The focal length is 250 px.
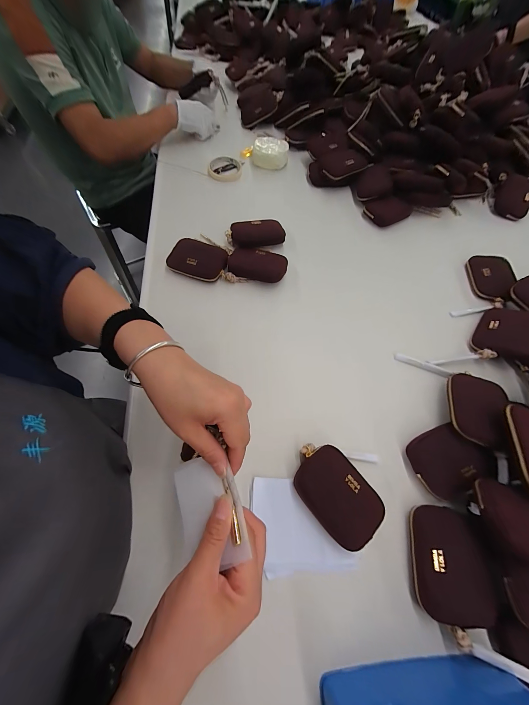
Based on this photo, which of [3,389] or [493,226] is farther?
[493,226]

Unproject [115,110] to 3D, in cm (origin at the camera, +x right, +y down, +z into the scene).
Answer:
(-45.4, -73.8, 75.5)

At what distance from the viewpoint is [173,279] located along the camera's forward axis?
52.0 centimetres

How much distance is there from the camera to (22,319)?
0.782 ft

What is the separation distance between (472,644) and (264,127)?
1.198 m

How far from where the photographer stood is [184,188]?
2.392 ft

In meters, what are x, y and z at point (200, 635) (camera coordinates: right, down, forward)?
(-0.045, 0.195, 0.173)

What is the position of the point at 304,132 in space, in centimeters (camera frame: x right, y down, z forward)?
(12.1, -67.4, 76.5)

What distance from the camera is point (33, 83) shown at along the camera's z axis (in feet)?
1.876

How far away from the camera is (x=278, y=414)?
0.404m

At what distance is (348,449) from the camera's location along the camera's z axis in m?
0.382

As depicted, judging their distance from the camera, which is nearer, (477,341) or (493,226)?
(477,341)

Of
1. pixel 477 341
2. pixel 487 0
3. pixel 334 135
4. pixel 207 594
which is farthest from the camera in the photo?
pixel 487 0

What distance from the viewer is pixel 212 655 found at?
6.96 inches

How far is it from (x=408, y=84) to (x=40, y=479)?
3.893ft

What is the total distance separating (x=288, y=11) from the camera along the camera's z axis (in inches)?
39.00

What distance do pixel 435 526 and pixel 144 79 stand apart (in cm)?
148.7

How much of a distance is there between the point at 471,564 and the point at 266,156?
0.913 metres

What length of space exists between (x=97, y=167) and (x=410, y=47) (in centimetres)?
107.2

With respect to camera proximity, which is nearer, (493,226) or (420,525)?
(420,525)

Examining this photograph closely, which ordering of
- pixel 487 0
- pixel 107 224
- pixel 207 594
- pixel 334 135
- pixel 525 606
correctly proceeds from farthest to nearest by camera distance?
pixel 487 0
pixel 107 224
pixel 334 135
pixel 525 606
pixel 207 594

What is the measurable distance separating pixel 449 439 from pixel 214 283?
48.7 cm

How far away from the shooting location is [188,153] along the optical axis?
71.0 cm
